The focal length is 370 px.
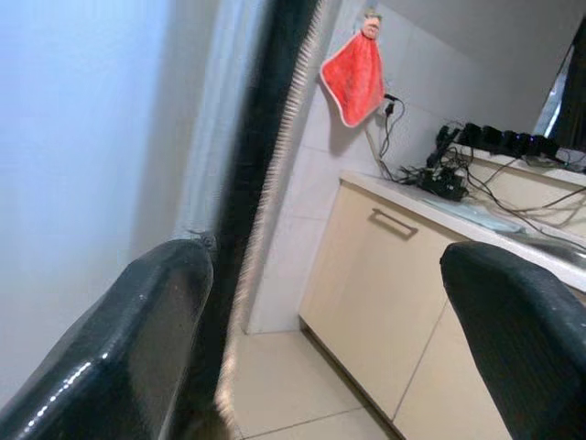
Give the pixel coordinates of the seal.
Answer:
(252, 211)

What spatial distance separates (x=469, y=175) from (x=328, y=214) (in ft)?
1.652

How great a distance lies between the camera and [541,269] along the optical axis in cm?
7.5

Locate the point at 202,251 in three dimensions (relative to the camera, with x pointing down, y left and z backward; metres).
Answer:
(0.007, 0.025, -0.095)

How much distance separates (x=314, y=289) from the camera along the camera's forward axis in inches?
50.74

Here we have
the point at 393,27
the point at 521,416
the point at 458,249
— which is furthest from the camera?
the point at 393,27

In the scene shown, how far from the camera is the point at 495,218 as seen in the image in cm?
109.7

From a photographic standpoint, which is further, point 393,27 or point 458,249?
point 393,27

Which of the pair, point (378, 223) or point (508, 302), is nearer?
point (508, 302)

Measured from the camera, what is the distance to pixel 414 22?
1.059 metres

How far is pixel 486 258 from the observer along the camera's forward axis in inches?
3.32

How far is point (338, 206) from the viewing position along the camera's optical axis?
1215 millimetres

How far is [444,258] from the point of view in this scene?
0.333 ft

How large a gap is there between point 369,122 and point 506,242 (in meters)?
0.517

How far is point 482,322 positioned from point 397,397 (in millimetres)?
1094

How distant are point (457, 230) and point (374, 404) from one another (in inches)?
24.38

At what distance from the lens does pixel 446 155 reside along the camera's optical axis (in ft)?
4.202

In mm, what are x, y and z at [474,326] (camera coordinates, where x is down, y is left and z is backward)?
(23, -40, -86)
